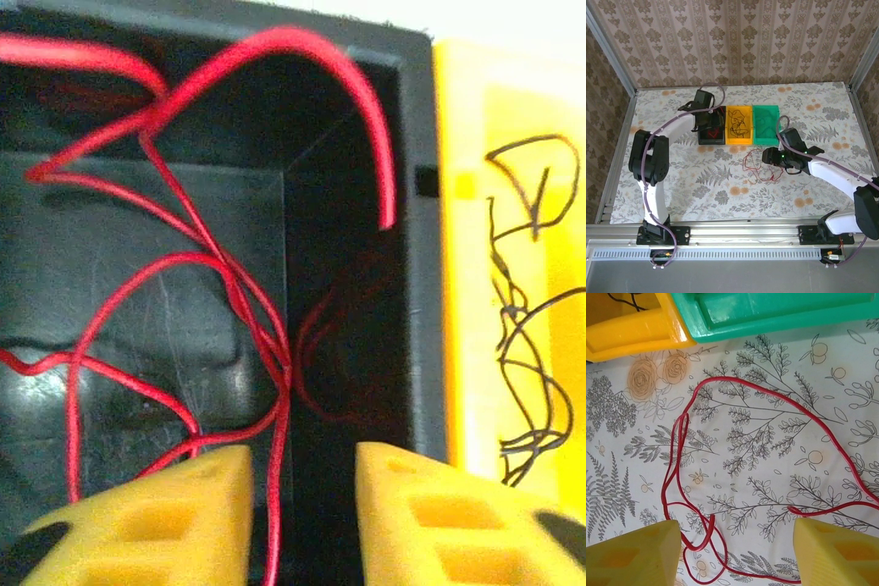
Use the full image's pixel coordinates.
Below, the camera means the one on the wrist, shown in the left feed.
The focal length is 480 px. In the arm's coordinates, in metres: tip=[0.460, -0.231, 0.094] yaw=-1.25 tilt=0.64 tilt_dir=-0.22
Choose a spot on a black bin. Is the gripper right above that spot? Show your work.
Black bin: at (421, 305)
Going straight down, the gripper lands at: (228, 414)
Error right in the picture ≈ 0.025 m
Error up in the picture ≈ 0.032 m
Picture right, in the arm's axes = (cos(yaw), sin(yaw)) = (cos(-1.25), sin(-1.25)) = (0.315, -0.949)
Picture up, in the arm's axes = (-sin(yaw), cos(yaw)) = (0.949, 0.315)
Move = error right × picture right + error up × picture up = 0.025 × (0.315, -0.949) + 0.032 × (0.949, 0.315) = (0.038, -0.014) m
New position = tip + move = (0.460, -0.231) + (0.038, -0.014) = (0.498, -0.245) m
Distance to move = √(0.038² + (-0.014)²) = 0.040 m
Lined up (within 0.02 m)? 0.040 ≥ 0.02, so no
